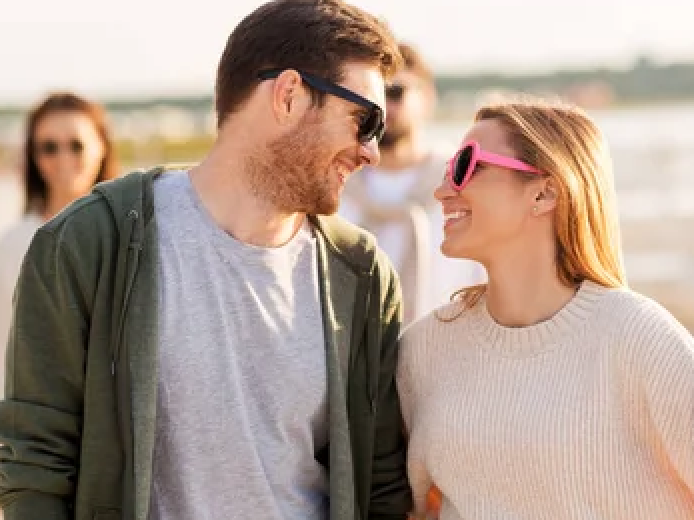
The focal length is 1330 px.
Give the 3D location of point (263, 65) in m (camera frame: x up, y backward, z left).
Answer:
(0.35, -2.43, 0.15)

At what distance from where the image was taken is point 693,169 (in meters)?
38.8

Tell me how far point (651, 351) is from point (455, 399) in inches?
15.2

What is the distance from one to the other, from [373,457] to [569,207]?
2.00ft

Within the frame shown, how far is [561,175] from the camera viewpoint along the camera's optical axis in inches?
99.3

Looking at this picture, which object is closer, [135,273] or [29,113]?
[135,273]

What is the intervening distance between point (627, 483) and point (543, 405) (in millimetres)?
201

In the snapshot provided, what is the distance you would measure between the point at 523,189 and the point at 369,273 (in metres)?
0.34

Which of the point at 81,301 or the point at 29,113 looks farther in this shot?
the point at 29,113

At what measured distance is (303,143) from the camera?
8.00 feet

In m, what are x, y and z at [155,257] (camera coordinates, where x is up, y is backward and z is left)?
(0.01, -2.39, 0.35)

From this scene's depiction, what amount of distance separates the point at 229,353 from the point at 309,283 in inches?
9.4

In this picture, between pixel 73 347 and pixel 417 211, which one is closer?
pixel 73 347

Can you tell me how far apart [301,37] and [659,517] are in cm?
107

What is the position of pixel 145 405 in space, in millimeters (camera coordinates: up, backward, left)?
(-254, -2312, 354)

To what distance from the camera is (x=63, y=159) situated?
14.5 ft

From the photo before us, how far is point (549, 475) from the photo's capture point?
243 centimetres

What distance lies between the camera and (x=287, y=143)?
2441 millimetres

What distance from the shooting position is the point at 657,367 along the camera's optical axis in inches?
92.8

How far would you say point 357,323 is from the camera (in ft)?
8.45

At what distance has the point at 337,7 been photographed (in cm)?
243
